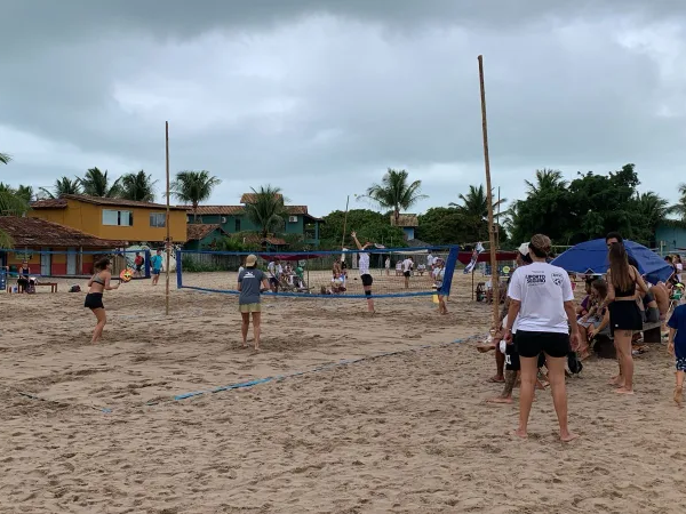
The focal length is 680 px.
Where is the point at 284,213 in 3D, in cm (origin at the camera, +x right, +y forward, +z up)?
(-464, 5357, 346)

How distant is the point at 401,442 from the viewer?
15.5 feet

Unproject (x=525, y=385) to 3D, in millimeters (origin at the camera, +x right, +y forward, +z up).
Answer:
(1258, 4758, -889)

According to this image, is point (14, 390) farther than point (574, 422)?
Yes

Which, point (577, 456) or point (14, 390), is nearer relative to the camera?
point (577, 456)

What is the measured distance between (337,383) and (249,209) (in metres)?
46.0

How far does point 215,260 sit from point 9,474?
39.2 metres

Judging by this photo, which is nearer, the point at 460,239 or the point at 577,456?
the point at 577,456

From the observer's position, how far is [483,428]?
509 centimetres

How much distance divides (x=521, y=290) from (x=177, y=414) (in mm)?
2884

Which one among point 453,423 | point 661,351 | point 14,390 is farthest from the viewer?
point 661,351

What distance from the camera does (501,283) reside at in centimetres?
2120

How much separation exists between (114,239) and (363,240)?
19.0 m

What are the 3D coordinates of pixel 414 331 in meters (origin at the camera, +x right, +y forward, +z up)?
(1.18, 11.37, -1.24)

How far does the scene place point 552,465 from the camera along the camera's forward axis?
4211 millimetres

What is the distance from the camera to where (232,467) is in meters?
4.17

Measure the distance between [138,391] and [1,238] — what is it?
2320 centimetres

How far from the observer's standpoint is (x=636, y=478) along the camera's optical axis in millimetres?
4013

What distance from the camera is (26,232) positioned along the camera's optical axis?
32959 mm

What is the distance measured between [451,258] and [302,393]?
7078mm

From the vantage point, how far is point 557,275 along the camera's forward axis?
4713mm

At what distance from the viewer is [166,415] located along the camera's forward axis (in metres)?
5.46

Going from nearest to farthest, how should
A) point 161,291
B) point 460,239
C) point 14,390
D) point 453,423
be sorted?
point 453,423
point 14,390
point 161,291
point 460,239
